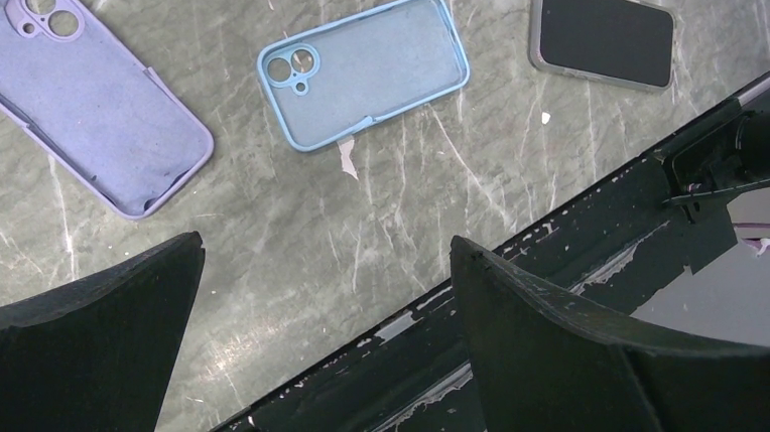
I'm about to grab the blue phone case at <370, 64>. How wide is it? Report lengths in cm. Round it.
Looks like 8 cm.
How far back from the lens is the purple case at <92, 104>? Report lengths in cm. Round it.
I'd estimate 27 cm.
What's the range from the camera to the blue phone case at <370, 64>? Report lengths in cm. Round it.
That's 31 cm.
